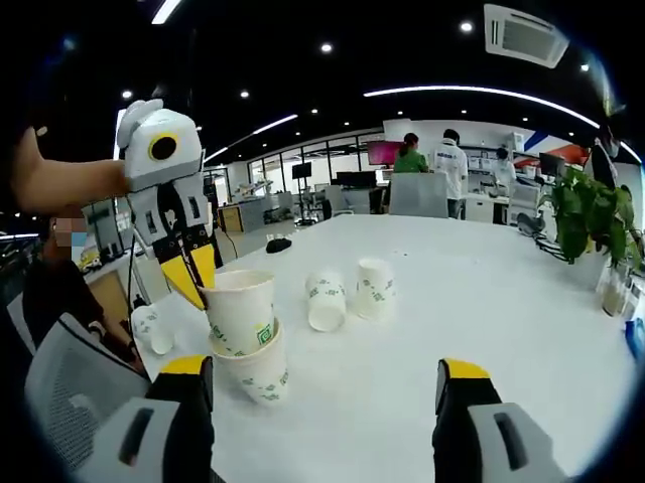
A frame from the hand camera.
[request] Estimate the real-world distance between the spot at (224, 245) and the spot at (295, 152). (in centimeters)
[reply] 321.5cm
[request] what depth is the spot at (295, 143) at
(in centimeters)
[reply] 525.1cm
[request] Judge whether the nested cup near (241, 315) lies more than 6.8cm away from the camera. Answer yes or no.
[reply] yes
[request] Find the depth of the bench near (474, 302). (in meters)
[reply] 0.314m
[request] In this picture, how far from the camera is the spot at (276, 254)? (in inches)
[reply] 27.4in
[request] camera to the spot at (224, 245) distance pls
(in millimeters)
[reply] 4015mm
